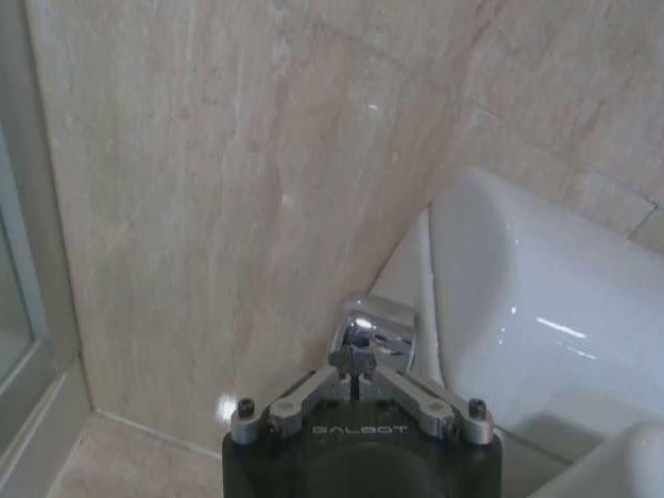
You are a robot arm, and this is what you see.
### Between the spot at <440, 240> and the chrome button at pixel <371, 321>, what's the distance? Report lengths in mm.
73 millimeters

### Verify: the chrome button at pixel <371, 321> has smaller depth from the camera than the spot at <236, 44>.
yes

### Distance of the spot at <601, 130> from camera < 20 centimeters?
no

